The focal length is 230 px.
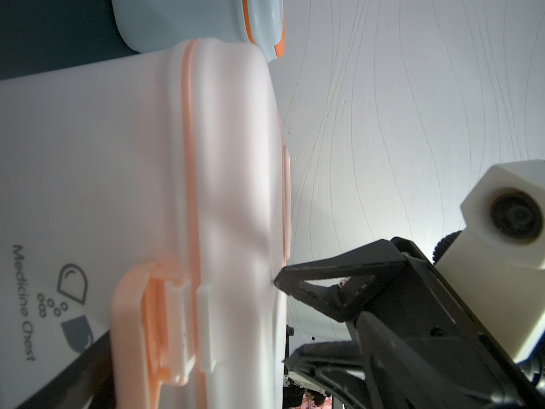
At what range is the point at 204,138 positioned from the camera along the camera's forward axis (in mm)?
78

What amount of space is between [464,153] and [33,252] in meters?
0.793

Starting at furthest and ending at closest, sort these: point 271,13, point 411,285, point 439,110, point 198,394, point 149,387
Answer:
point 439,110, point 271,13, point 411,285, point 198,394, point 149,387

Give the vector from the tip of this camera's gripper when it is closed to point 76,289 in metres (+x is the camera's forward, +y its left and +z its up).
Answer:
(0.003, 0.082, 0.011)

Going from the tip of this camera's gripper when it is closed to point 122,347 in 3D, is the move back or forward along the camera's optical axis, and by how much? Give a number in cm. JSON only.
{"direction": "back", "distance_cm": 3.2}

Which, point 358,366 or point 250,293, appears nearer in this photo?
point 250,293

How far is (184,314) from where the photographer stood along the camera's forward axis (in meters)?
0.079

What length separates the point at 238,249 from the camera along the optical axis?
91 millimetres

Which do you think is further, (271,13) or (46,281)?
(271,13)

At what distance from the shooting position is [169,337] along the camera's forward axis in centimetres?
7.6

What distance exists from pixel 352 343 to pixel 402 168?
58.0 cm

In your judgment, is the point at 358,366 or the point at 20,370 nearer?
the point at 20,370

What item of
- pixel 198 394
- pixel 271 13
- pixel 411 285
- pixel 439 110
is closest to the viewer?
pixel 198 394

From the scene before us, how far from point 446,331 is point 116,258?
6.71 inches

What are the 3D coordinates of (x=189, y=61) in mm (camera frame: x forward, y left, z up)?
(75, 29, 46)

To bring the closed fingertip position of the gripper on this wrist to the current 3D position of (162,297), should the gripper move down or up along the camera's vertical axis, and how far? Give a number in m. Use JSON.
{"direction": "up", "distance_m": 0.018}

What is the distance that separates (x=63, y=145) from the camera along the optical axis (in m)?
0.089

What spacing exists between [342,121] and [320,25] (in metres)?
0.236

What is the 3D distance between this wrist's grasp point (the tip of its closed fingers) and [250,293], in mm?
13

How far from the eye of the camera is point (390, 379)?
0.278 feet

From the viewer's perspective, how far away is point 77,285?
98 mm

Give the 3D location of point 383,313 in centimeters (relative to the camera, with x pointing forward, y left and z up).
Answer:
(16.0, -7.1, -6.7)

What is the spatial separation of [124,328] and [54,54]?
18.3 cm

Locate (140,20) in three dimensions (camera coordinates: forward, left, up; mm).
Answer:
(187, 118, 153)

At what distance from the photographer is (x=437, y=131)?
2.016 ft

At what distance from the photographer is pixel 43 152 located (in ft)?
0.297

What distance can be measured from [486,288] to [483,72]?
675 mm
